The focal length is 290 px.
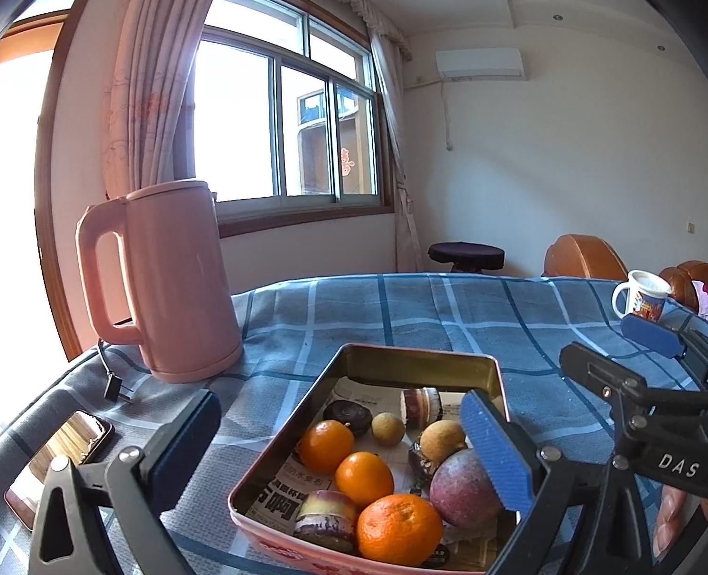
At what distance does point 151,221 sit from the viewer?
0.796 ft

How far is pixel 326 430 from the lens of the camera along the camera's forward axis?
0.577 ft

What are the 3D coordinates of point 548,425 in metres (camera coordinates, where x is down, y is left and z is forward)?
(0.117, -0.175, 0.192)

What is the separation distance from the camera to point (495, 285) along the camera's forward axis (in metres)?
0.43

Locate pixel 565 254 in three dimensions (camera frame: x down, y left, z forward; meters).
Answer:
(-0.210, -1.202, 1.325)

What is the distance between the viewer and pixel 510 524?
11.3cm

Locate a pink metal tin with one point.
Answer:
(362, 570)

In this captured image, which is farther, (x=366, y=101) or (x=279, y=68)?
(x=366, y=101)

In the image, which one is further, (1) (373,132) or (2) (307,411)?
(1) (373,132)

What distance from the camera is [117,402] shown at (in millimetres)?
222

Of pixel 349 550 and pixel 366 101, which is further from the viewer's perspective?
pixel 366 101

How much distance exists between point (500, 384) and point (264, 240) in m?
1.24

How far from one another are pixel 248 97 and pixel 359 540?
1.60 metres

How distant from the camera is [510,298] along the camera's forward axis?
40.9cm

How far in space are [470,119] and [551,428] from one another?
2612 millimetres

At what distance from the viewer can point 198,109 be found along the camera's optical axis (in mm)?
945

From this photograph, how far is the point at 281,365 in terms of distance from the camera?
0.31 metres

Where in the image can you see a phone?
[66,441]

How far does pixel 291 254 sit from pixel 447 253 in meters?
1.14

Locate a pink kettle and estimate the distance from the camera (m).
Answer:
(167, 278), 0.266 m

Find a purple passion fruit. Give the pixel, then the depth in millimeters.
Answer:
(466,488), 110 millimeters
